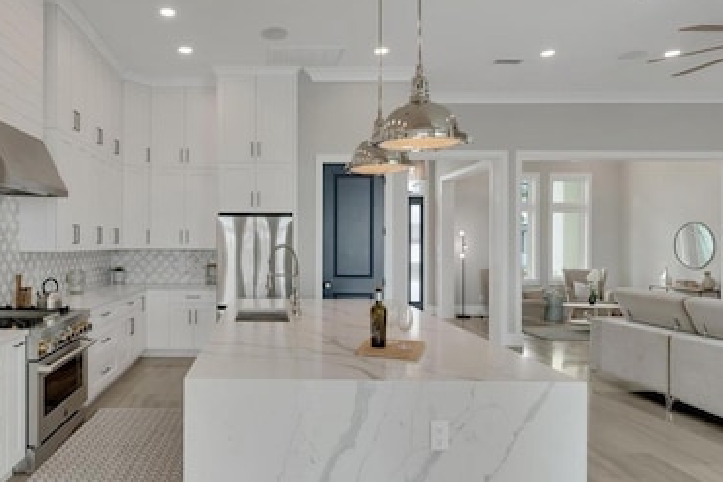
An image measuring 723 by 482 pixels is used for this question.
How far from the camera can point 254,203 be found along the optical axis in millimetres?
5377

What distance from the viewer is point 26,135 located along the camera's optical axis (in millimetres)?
3150

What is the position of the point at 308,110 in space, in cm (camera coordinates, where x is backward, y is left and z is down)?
(-580, 63, -146)

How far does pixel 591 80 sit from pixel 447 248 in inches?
151

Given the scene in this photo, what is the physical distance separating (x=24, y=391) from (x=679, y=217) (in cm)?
1091

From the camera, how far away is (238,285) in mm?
5336

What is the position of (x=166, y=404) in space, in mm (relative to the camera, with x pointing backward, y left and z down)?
(-4024, 1616, 1351)

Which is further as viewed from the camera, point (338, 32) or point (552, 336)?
point (552, 336)

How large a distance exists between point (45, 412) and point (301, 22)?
3554 mm

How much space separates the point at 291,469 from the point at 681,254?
10.4m

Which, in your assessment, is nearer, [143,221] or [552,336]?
[143,221]

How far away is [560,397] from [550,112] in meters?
5.80

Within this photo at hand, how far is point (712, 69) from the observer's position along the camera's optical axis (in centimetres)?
640

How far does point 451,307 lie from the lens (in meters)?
9.83

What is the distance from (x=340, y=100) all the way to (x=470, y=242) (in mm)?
5441

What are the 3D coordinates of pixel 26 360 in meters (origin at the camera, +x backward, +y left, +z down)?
(-2.68, 1.95, 0.69)

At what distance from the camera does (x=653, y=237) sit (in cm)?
1081

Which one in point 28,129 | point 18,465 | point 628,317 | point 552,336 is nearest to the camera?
point 18,465

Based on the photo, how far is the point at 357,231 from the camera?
5.79m

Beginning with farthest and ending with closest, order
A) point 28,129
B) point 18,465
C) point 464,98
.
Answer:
point 464,98
point 28,129
point 18,465

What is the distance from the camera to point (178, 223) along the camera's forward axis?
5719 mm

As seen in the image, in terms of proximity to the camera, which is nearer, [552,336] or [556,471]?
[556,471]

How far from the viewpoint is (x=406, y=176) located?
5.94 meters
